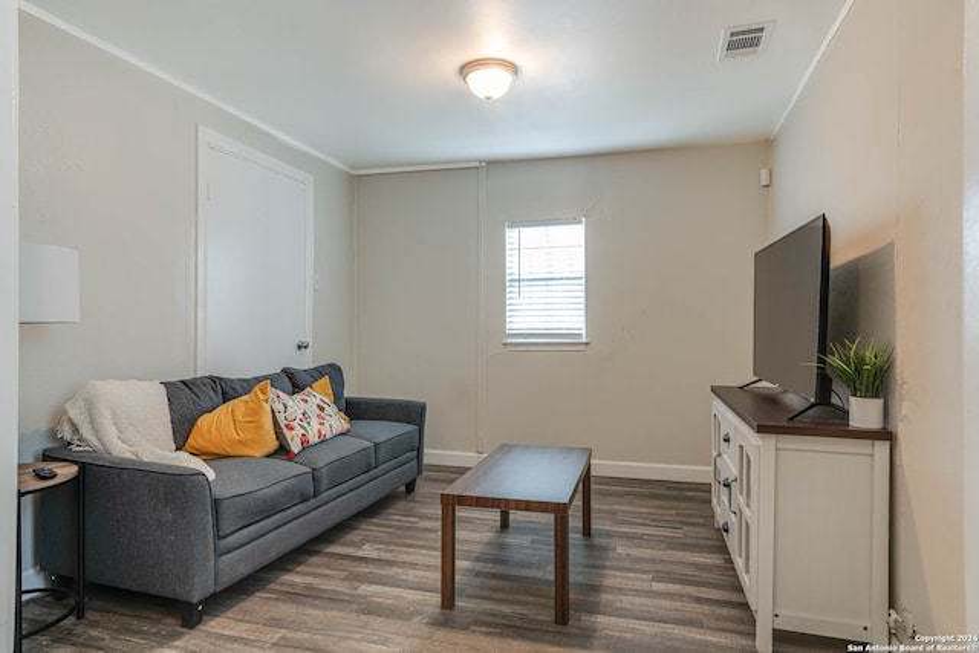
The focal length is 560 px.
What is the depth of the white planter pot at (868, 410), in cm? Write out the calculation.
Opposite edges: (848, 412), (884, 412)
Real size: about 12.4 cm
Size in pixels = 884 - 848 = 36 px
Depth = focal length * real size / size in pixels = 560 * 12.4 / 36 = 192.9 cm
